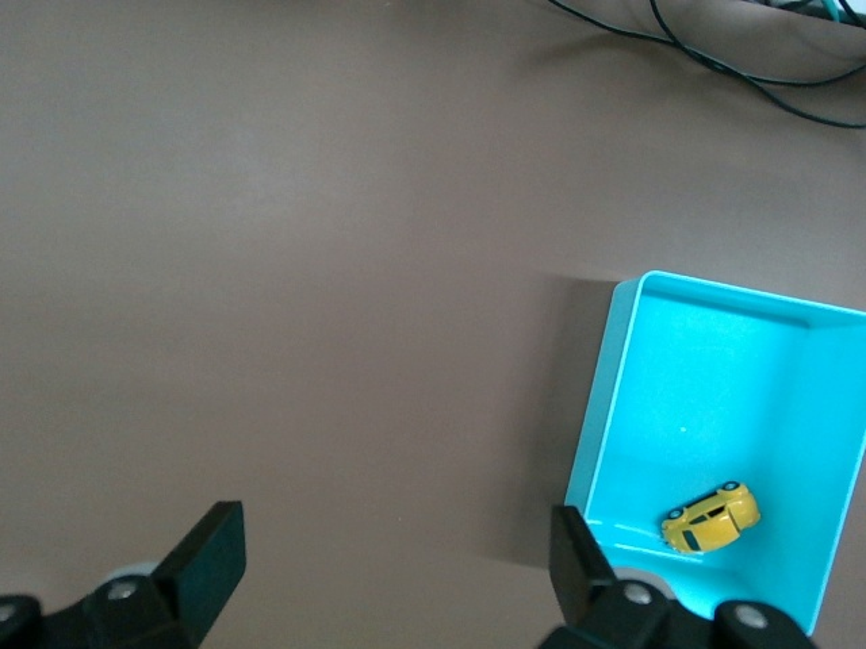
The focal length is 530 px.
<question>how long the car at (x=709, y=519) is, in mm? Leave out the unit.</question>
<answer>104</answer>
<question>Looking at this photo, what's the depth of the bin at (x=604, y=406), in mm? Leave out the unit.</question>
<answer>513</answer>
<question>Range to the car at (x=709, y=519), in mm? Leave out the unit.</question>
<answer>561</answer>
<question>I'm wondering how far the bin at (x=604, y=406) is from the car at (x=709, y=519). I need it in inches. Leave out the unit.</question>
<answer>7.5</answer>
